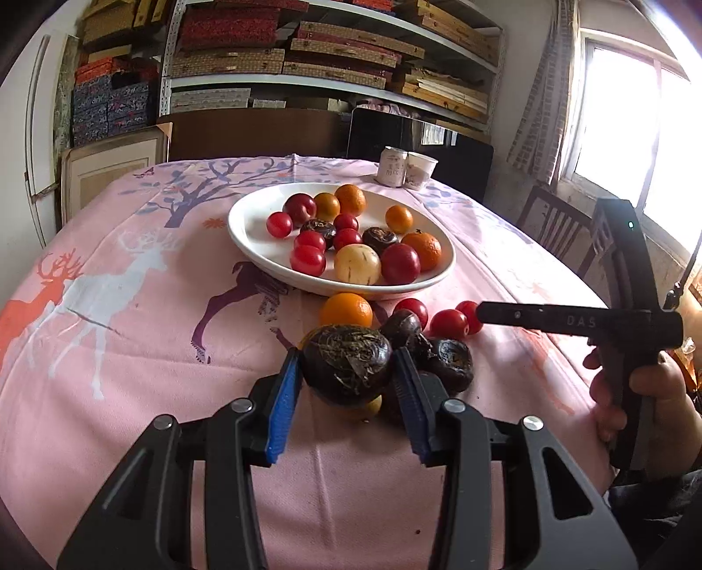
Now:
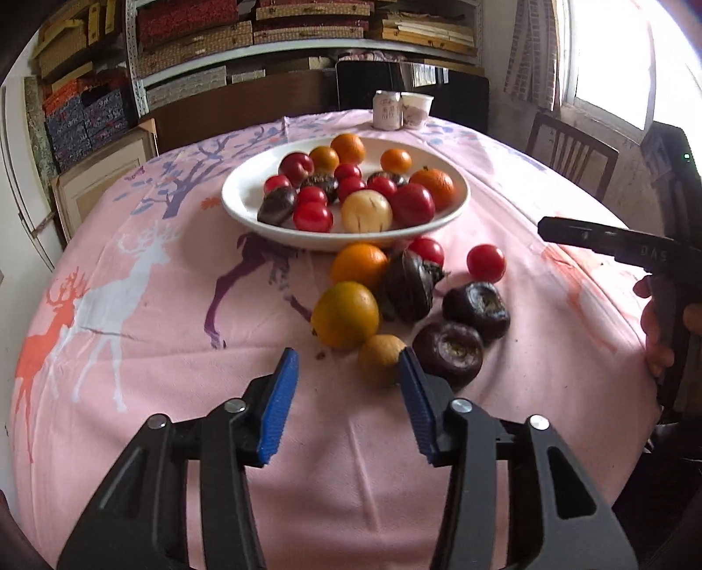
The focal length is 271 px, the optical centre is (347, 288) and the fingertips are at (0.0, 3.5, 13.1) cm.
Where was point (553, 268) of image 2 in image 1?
[522, 337]
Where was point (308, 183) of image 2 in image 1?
[308, 226]
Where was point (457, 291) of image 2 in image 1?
[430, 344]
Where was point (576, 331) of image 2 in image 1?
[537, 393]
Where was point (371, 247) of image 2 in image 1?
[359, 297]
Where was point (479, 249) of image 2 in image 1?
[456, 311]
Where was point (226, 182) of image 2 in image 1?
[233, 208]
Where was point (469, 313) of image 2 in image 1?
[438, 364]
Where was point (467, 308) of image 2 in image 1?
[436, 359]
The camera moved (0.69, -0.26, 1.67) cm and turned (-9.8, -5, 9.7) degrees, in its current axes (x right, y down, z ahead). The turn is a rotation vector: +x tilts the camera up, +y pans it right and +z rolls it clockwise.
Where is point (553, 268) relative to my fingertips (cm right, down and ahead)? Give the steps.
In image 1: (522, 337)
Lens distortion: too large to triangulate
Depth by eye ≈ 19.8 cm
Right of the camera ≈ 19.2 cm
Down from the camera ≈ -1.9 cm
From the fingertips = (right, down, depth) − fingertips = (19.2, -1.9, 19.8) − (0.0, 3.5, 13.1) = (19.2, -5.4, 6.7) cm
Between the fingers? no
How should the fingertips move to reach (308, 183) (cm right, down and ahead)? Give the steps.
In image 1: (308, 226)
Lens distortion: small
Corrected for the turn = (308, 226) rotated by (9.8, 5, -9.7) degrees = (316, 182)
Shift in x = 316 − 308 = 8 px, too small to triangulate
Depth by eye ≈ 24.9 cm
Right of the camera ≈ -3.8 cm
Down from the camera ≈ -10.4 cm
From the fingertips = (right, down, depth) − fingertips = (-3.8, -10.4, 24.9) − (0.0, 3.5, 13.1) = (-3.8, -13.9, 11.8) cm
Between the fingers? no
